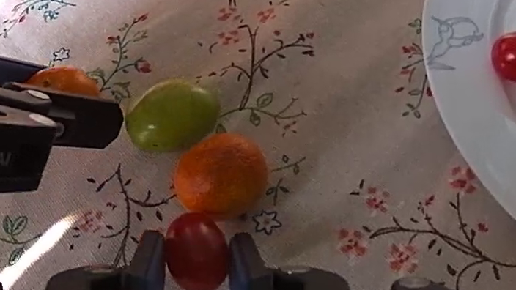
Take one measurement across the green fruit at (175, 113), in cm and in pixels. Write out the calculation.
True size ~ 3.5 cm
Opposite edges: (133, 142), (209, 90)
Size in pixels = sqrt((209 - 133)**2 + (142 - 90)**2) = 92 px
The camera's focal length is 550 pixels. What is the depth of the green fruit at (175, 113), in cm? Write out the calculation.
Depth = focal length * true size / size in pixels = 550 * 3.5 / 92 = 20.9 cm
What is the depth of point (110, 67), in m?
0.250
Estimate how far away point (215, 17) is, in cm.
25.5
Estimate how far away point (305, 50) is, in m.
0.227
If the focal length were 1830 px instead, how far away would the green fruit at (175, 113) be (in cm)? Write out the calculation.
Depth = focal length * true size / size in pixels = 1830 * 3.5 / 92 = 69.6 cm
